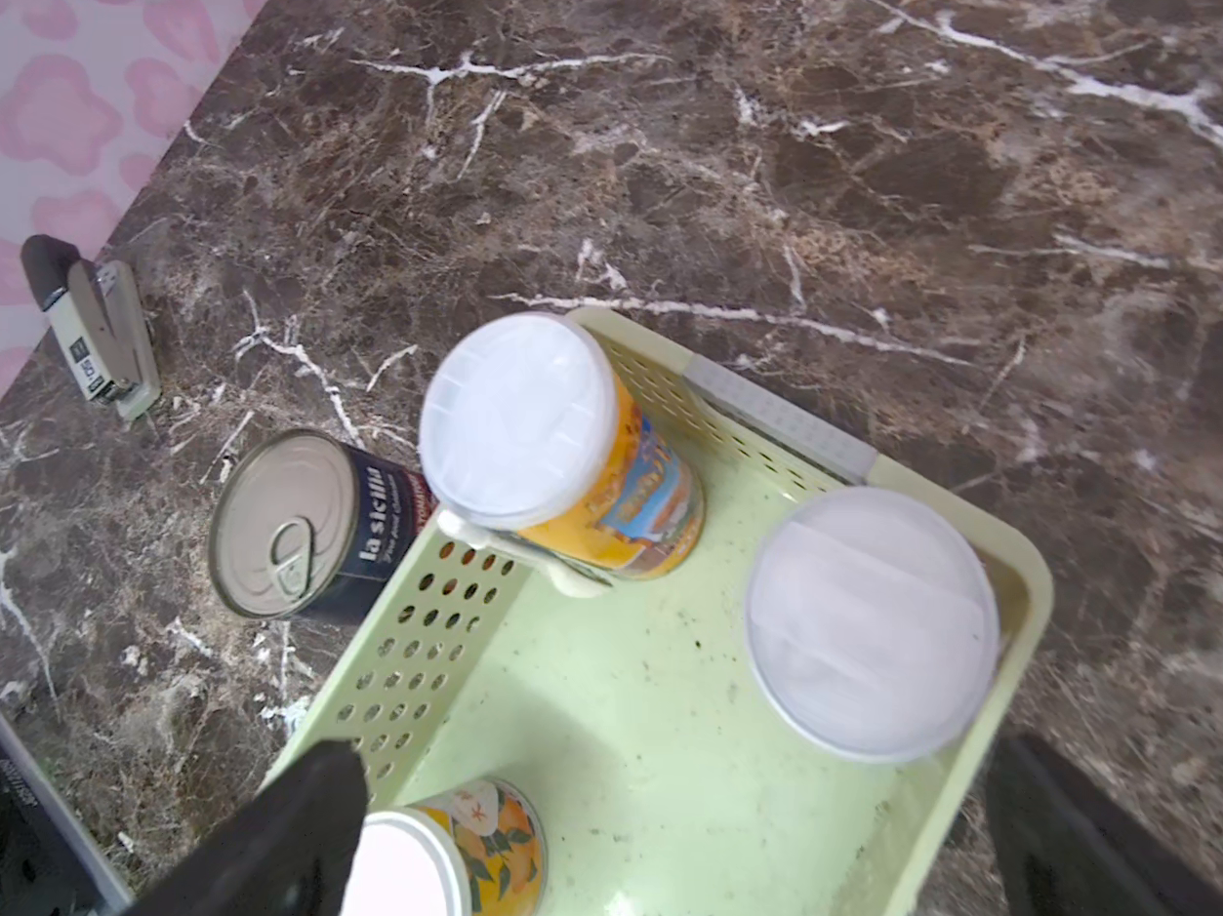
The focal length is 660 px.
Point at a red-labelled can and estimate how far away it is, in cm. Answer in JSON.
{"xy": [292, 529], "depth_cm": 27.0}
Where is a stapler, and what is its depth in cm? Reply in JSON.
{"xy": [92, 337], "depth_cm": 46.4}
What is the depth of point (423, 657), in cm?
29.9
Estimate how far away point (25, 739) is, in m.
0.419
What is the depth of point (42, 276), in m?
0.475
